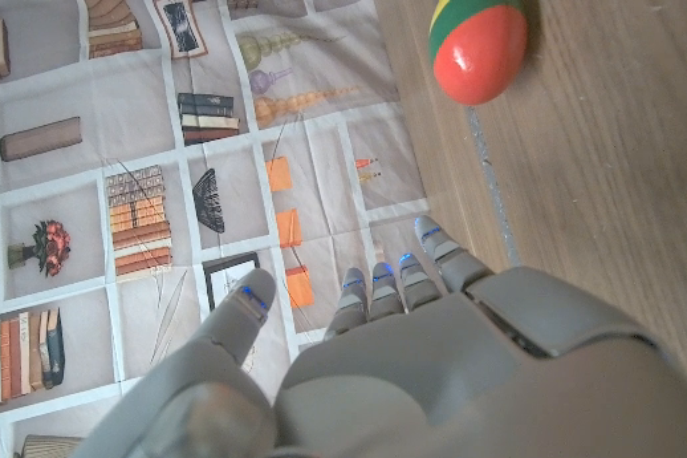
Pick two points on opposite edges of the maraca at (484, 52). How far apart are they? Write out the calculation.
Real size ≈ 5.2 cm
Edges: (430, 52), (524, 52)
Size in the image = 524 − 430 = 94 px
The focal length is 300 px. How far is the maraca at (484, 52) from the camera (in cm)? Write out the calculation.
Depth = focal length × real size / size in the image = 300 × 5.2 / 94 = 16.6 cm
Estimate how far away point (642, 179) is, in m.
0.131
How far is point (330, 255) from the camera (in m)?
0.511
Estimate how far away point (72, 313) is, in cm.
50.6
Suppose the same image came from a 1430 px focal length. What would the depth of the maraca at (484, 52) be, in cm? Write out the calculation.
Depth = focal length × real size / size in the image = 1430 × 5.2 / 94 = 79.1 cm
